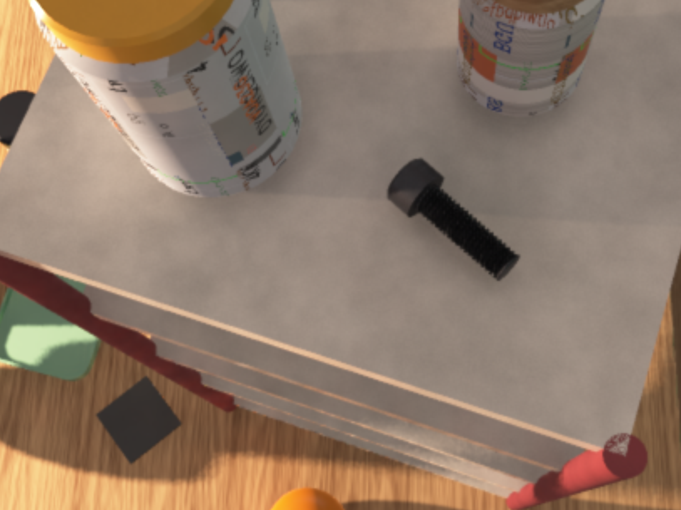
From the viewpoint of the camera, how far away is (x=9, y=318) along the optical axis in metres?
1.036

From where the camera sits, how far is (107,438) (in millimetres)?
983

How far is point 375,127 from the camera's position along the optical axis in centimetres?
43.8

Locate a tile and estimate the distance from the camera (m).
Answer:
(138,420), 0.983 m

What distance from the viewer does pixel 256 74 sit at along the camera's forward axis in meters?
0.357

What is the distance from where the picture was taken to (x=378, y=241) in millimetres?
420

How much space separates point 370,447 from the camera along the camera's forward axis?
3.059 feet

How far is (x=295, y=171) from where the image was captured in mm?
436

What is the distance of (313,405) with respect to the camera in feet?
2.218
